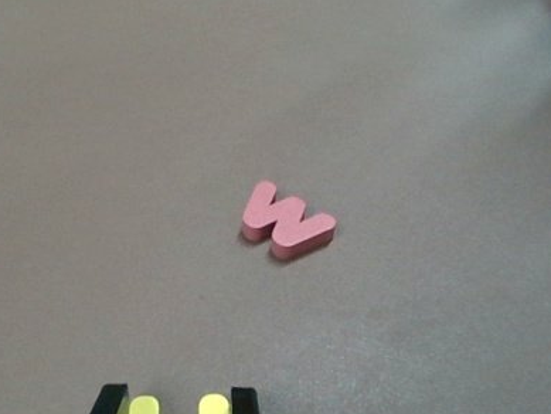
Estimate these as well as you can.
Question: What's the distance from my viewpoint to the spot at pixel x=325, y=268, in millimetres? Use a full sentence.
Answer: The spot at pixel x=325, y=268 lies at roughly 204 millimetres from the camera.

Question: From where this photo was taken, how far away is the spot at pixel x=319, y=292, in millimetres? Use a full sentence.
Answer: The camera sees the spot at pixel x=319, y=292 at a depth of 197 millimetres.

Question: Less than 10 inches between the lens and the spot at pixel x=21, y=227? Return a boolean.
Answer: true

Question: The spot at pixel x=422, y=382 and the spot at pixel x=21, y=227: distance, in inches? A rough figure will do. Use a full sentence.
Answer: Measured point to point, the spot at pixel x=422, y=382 and the spot at pixel x=21, y=227 are 6 inches apart.

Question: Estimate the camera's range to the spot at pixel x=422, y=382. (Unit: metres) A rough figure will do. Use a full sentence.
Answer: The spot at pixel x=422, y=382 lies at roughly 0.18 metres from the camera.

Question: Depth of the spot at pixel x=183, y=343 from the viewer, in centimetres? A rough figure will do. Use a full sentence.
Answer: The spot at pixel x=183, y=343 sits 18 centimetres from the camera.

